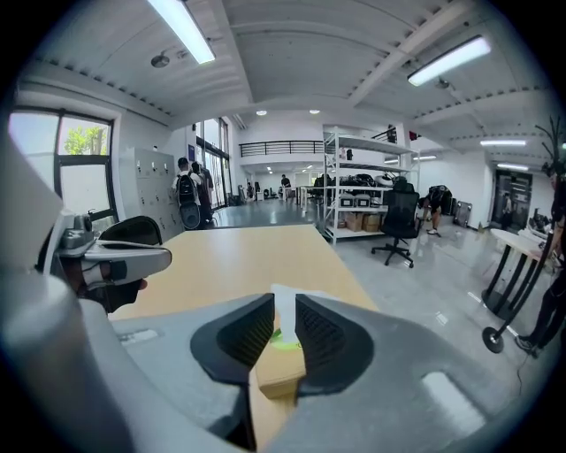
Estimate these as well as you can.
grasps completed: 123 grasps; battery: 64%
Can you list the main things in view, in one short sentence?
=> In view are a wooden table, a black-fingered gripper, metal shelves, an office chair, lockers and several people.
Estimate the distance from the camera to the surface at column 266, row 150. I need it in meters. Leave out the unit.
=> 4.66
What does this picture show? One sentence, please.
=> It shows a wide fisheye view of a bright workshop-like room, with a gripper over a light wooden table and people, shelves and a chair in the background.
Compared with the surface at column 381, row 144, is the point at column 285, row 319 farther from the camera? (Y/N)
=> N.
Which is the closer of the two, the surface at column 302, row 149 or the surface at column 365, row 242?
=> surface at column 365, row 242
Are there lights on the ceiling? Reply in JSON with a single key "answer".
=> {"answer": "yes"}
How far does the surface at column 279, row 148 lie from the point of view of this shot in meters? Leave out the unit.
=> 4.57
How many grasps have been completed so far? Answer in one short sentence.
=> 123 grasps have been completed so far.
